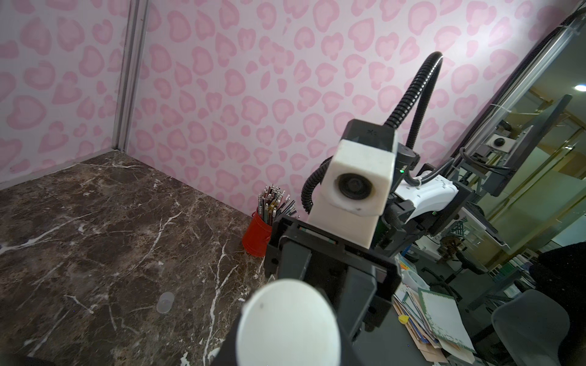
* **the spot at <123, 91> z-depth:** 63.3 cm
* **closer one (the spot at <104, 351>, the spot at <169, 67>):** The spot at <104, 351>
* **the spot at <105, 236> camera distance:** 44.4 cm
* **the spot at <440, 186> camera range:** 39.9 cm
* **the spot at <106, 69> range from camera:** 56.5 cm
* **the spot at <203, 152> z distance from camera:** 72.9 cm
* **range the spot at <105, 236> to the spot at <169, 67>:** 47.9 cm
